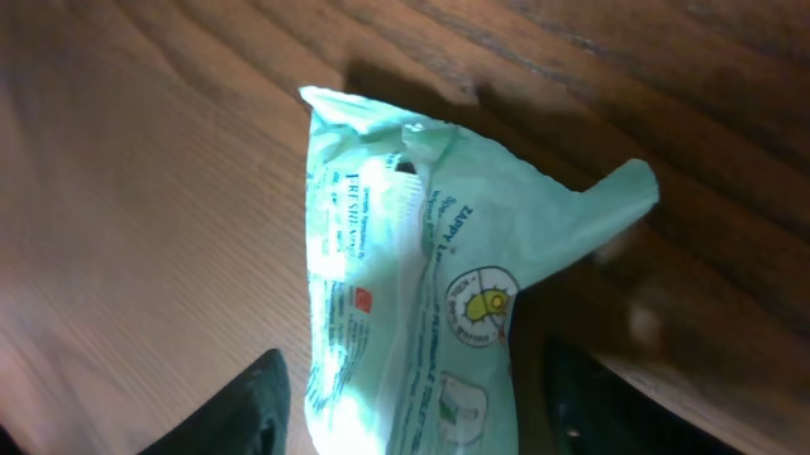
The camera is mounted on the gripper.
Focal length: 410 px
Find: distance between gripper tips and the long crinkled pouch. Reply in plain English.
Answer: I'd put it at 3.9 cm.
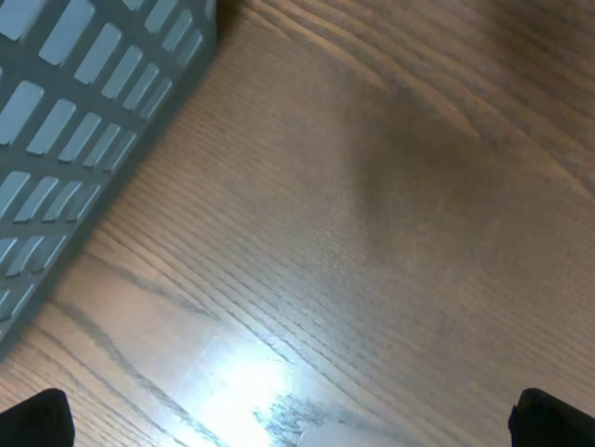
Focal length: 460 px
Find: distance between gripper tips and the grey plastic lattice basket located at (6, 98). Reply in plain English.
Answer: I'd put it at 14.9 cm.
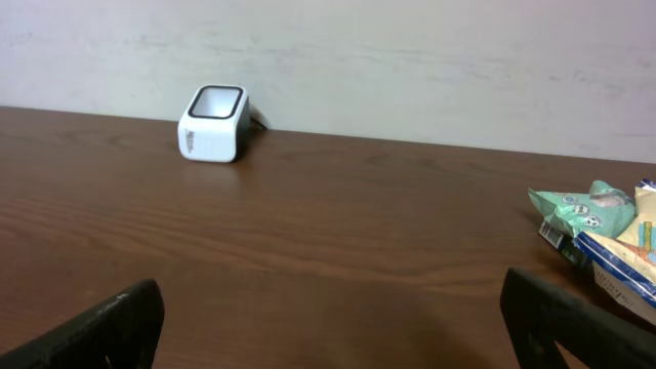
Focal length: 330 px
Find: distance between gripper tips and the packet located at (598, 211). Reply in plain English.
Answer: I'd put it at 37.7 cm.
